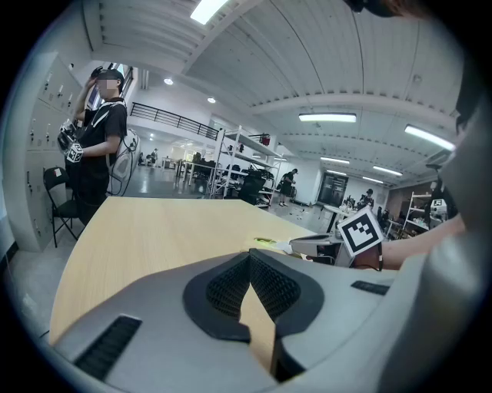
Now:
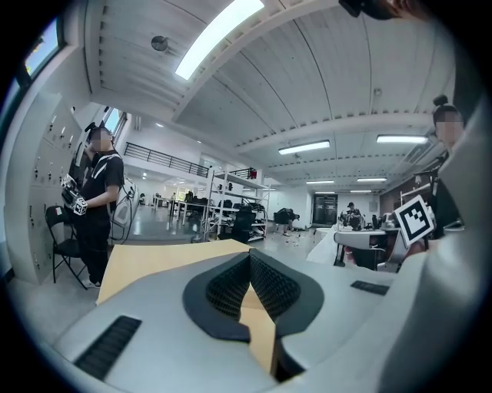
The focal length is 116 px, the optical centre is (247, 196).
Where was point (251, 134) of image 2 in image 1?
[271, 94]
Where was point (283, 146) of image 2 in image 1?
[304, 111]
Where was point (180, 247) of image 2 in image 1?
[183, 201]
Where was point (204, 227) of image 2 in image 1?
[210, 189]
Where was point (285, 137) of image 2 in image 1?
[309, 102]
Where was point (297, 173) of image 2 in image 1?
[313, 146]
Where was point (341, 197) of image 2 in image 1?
[351, 181]
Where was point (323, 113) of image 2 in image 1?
[354, 84]
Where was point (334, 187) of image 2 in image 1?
[346, 169]
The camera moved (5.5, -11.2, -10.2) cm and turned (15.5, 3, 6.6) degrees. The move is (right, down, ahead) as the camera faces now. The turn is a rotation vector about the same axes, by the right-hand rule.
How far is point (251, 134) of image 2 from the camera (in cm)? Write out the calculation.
Match in image 1: (271, 94)
Lens distortion: too large to triangulate
Depth by eye ~ 257.6 cm
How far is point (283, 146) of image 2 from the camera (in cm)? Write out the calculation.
Match in image 1: (304, 111)
Lens distortion: too large to triangulate
Depth by eye ~ 289.0 cm
